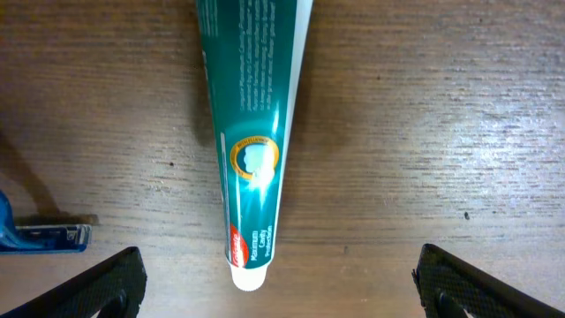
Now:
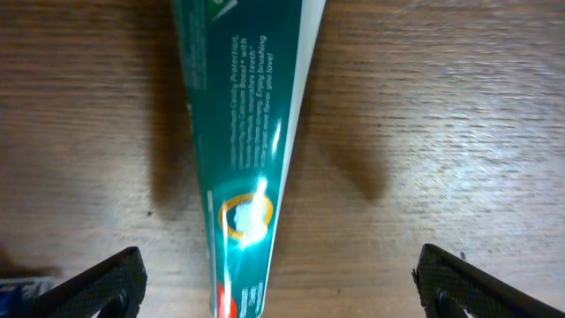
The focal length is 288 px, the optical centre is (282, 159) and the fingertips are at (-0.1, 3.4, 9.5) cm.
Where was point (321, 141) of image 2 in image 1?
[324, 94]
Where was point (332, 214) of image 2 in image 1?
[336, 167]
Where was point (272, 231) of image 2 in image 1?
[279, 176]
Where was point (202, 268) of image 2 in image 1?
[218, 219]
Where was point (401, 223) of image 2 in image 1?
[404, 180]
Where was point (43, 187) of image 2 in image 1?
[83, 138]
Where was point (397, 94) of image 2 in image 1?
[395, 46]
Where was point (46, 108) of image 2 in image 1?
[86, 62]
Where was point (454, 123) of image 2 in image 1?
[452, 75]
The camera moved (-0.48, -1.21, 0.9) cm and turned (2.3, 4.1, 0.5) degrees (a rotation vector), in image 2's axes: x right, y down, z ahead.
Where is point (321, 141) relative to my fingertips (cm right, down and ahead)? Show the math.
Match in image 1: (324, 94)
Lens distortion: small
Corrected for the turn = (324, 94) rotated by (-2.3, -4.1, -0.5) degrees = (302, 106)
Disparity in y = 106 - 141 = -35 px
Pixels from centre = 106 - 159 = -53 px
Depth = (focal length × move down - pixels from centre × move ahead) / disparity = (288 × (-1.21) - (-53) × 0.9) / (-35) = (-348.48 - (-47.7)) / (-35) = -300.78 / (-35) = 8.6 cm
Right of the camera = (x - centre x) × depth / focal length = (321 - 282) × 8.6 / 288 = 1.2 cm
Down from the camera = (y - centre y) × depth / focal length = (141 - 159) × 8.6 / 288 = -0.5 cm
Offset = (right, down, depth) - fingertips = (1.2, -0.5, 8.6) - (-0.1, 3.4, 9.5) = (1.3, -3.9, -0.9) cm
Between the fingers? no
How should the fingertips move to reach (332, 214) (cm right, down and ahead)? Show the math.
Match in image 1: (336, 167)
Lens distortion: small
Corrected for the turn = (336, 167) rotated by (-2.3, -4.1, -0.5) degrees = (315, 178)
Disparity in y = 178 - 214 = -36 px
Pixels from centre = 178 - 159 = 19 px
Depth = (focal length × move down - pixels from centre × move ahead) / disparity = (288 × (-1.21) - 19 × 0.9) / (-36) = (-348.48 - 17.1) / (-36) = -365.58 / (-36) = 10.2 cm
Right of the camera = (x - centre x) × depth / focal length = (332 - 282) × 10.2 / 288 = 1.8 cm
Down from the camera = (y - centre y) × depth / focal length = (214 - 159) × 10.2 / 288 = 1.9 cm
Offset = (right, down, depth) - fingertips = (1.8, 1.9, 10.2) - (-0.1, 3.4, 9.5) = (1.9, -1.5, 0.7) cm
Between the fingers? maybe
